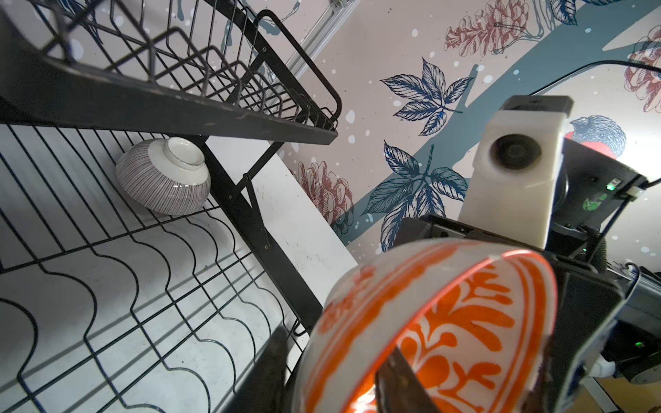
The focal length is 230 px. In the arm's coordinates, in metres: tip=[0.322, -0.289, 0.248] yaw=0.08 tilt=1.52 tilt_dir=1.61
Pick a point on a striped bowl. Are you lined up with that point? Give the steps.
Striped bowl: at (164, 178)
Going straight down, the gripper lands: below the picture
Error right in the picture ≈ -0.124 m
Error up in the picture ≈ 0.209 m
Picture right, in the arm's axes = (cos(yaw), sin(yaw)) = (cos(0.08), sin(0.08)) = (0.997, 0.080)
Picture up, in the arm's axes = (-sin(yaw), cos(yaw)) = (-0.080, 0.997)
Move = error right * picture right + error up * picture up = -0.124 * (0.997, 0.080) + 0.209 * (-0.080, 0.997) = (-0.140, 0.198) m
Goal = tip + move = (0.322, -0.289) + (-0.140, 0.198) = (0.182, -0.091) m
Length of the move = sqrt((-0.140)^2 + 0.198^2) = 0.242 m
Lined up (within 0.02 m)? 0.242 >= 0.02, so no
